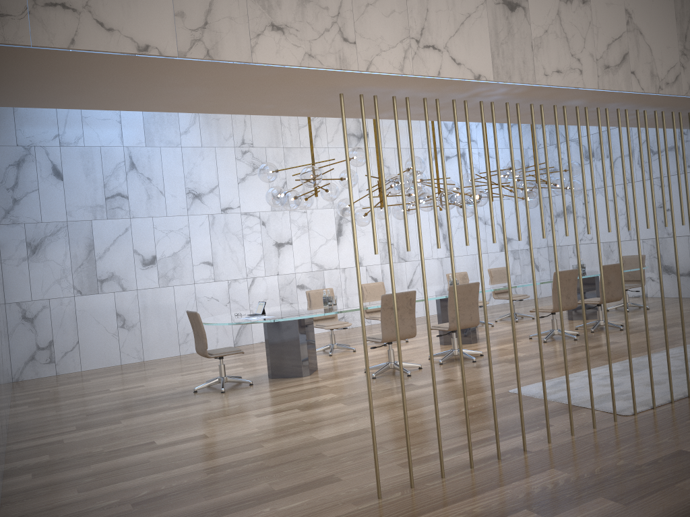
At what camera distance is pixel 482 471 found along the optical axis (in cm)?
387

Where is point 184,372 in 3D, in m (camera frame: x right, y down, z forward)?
(-2.36, 1.69, 8.82)

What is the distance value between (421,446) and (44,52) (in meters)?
3.52

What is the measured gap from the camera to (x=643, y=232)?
12.8 metres

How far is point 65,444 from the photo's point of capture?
18.0 ft

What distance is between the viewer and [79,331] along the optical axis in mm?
9914

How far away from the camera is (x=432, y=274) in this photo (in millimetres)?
13392

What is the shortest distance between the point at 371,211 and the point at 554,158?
12329 millimetres

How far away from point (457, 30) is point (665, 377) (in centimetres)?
405

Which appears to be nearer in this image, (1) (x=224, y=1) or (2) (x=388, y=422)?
(1) (x=224, y=1)

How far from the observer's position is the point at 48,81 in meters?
3.03

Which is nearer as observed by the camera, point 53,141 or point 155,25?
point 155,25

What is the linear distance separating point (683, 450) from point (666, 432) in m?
0.37

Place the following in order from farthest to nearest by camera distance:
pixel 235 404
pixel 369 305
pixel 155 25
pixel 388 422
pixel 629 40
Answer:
pixel 369 305, pixel 235 404, pixel 388 422, pixel 629 40, pixel 155 25

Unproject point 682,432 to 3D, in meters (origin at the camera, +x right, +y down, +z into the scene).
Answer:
(2.40, 1.24, 4.24)

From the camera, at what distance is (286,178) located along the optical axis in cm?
1181

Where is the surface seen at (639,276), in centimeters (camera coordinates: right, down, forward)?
(549, 33, 1115)

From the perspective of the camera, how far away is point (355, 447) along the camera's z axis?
4.61 metres

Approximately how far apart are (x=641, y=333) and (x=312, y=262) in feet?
19.9

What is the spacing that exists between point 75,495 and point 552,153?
13401 mm

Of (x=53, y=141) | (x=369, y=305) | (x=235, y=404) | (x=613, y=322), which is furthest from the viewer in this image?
(x=53, y=141)

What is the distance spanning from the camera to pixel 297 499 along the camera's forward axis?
3.70 meters

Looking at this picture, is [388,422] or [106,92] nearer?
[106,92]
